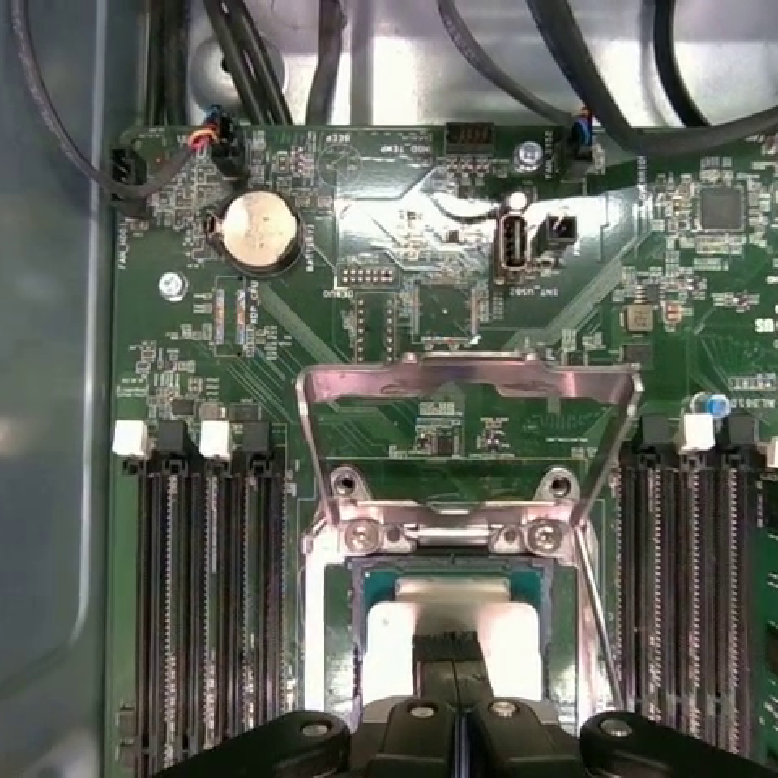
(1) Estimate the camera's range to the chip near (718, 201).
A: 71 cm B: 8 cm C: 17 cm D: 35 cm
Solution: C
